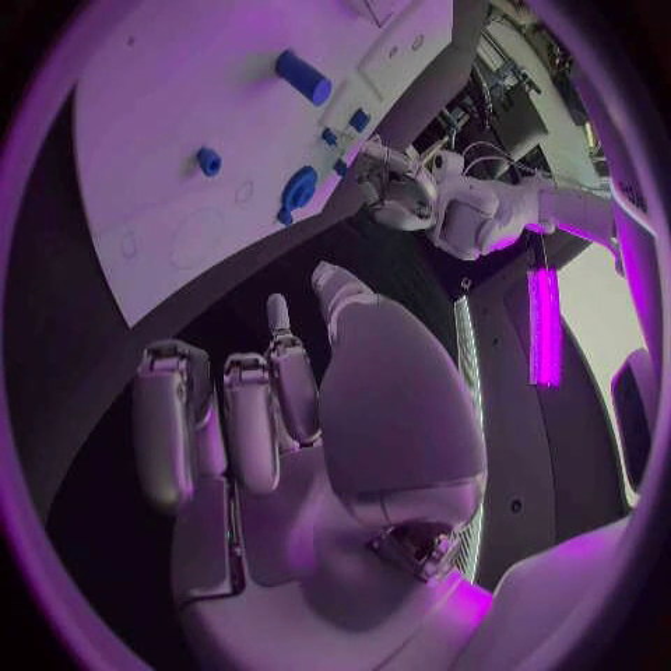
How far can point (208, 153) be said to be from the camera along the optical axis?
0.081m

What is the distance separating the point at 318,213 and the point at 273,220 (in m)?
0.190

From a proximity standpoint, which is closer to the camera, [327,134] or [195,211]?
[195,211]

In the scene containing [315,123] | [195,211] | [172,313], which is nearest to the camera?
[195,211]

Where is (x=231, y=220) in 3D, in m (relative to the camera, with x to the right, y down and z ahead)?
(-0.111, -0.104, 0.179)

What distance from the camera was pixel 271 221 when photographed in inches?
10.24

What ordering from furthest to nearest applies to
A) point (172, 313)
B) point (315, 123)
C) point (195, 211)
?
point (172, 313)
point (315, 123)
point (195, 211)

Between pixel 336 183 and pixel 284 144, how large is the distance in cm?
21.7

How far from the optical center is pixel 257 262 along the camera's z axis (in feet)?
1.123

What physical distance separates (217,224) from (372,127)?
275 mm

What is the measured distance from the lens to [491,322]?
5.195ft

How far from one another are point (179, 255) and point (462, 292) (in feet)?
9.310

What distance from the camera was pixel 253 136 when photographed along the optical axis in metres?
0.115

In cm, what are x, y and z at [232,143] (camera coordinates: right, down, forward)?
(-7.6, -11.9, 10.5)

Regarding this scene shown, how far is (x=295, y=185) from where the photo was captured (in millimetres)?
215

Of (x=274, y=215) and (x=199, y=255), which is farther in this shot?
(x=274, y=215)

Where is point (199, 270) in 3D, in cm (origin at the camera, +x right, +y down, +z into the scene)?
(-15.7, -6.2, 18.8)

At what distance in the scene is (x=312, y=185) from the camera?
23.6cm

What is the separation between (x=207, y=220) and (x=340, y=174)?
0.230 m

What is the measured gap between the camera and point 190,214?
4.81 inches

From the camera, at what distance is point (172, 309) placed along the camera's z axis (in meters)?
0.193

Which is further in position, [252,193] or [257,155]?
[252,193]
